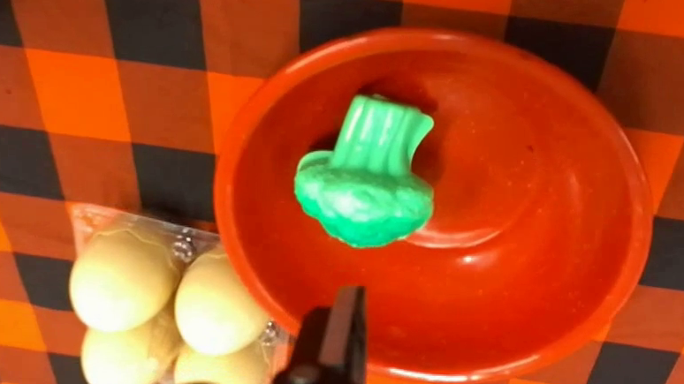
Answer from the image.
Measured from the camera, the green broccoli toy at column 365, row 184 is 24.3 centimeters away.
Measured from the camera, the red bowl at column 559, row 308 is 25.8 centimeters away.
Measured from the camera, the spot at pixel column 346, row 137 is 25.5 centimeters away.
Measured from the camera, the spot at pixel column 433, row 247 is 30.0 centimeters away.
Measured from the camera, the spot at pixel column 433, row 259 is 30.0 centimeters away.
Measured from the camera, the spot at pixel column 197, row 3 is 27.1 centimeters away.
